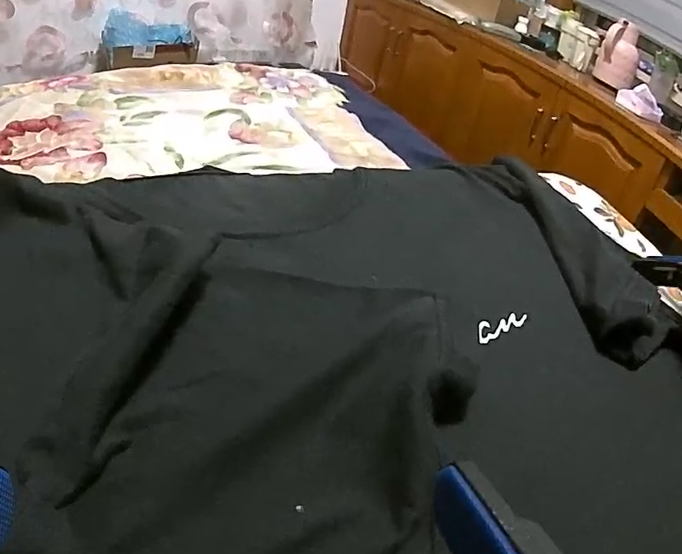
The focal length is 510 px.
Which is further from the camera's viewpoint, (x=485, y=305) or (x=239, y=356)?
(x=485, y=305)

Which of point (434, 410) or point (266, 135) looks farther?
point (266, 135)

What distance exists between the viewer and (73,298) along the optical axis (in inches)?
7.27

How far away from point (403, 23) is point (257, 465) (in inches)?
75.88

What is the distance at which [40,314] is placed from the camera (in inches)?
6.80

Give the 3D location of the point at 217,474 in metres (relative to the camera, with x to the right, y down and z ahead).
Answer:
(-0.037, 0.062, 0.146)

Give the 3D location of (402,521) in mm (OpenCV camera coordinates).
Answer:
(23, 76, 148)

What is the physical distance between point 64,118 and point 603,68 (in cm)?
150.4

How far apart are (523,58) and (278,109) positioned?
79.6cm

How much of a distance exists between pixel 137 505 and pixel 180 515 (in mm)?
14

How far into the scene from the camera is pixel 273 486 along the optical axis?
0.148 meters

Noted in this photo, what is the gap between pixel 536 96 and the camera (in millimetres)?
1344

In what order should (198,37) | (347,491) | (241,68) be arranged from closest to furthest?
(347,491)
(241,68)
(198,37)

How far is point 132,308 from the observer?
17.3 centimetres

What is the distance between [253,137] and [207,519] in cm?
90.0

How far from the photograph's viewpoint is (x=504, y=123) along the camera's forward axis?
57.74 inches

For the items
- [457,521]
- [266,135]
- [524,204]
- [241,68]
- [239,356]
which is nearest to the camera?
[457,521]

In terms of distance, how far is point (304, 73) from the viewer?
4.318ft

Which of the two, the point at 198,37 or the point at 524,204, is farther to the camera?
the point at 198,37

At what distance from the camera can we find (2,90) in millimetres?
933

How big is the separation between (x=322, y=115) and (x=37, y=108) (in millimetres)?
626

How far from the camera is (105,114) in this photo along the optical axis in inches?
36.23

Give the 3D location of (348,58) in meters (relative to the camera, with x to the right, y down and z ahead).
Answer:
(0.074, -0.962, 2.103)
